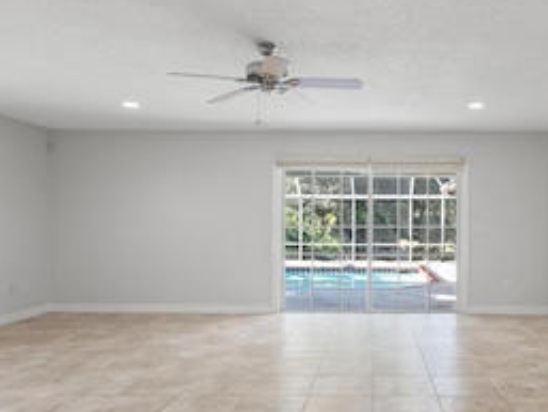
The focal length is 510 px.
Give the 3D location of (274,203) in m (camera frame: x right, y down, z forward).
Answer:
(0.08, -0.02, 6.96)

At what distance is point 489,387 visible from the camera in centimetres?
352

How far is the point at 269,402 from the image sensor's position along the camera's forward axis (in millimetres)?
3485

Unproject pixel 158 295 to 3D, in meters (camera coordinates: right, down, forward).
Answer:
(-1.45, 1.23, 7.33)

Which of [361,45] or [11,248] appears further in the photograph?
[11,248]

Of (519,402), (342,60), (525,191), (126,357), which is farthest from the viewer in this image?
(525,191)

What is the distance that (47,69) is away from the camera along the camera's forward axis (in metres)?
4.58

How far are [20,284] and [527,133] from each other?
6.79 meters

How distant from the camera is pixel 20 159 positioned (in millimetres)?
7044

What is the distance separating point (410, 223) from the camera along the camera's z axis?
6983mm

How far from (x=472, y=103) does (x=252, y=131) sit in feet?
9.93

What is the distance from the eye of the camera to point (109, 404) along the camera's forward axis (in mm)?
3656

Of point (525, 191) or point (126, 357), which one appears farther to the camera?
point (525, 191)

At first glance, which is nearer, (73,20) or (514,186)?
(73,20)

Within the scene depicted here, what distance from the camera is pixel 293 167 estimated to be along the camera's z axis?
273 inches

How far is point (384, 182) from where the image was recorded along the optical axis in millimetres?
6947

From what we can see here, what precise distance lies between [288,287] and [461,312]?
8.96 feet

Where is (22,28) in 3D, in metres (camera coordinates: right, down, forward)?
(-1.53, -1.12, 3.68)

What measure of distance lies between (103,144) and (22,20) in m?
4.05

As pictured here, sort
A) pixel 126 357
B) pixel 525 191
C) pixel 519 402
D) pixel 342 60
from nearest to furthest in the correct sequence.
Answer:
pixel 519 402
pixel 342 60
pixel 126 357
pixel 525 191

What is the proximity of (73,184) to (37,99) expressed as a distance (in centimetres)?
209

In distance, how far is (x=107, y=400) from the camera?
12.3 feet

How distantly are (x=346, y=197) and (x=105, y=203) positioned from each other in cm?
327
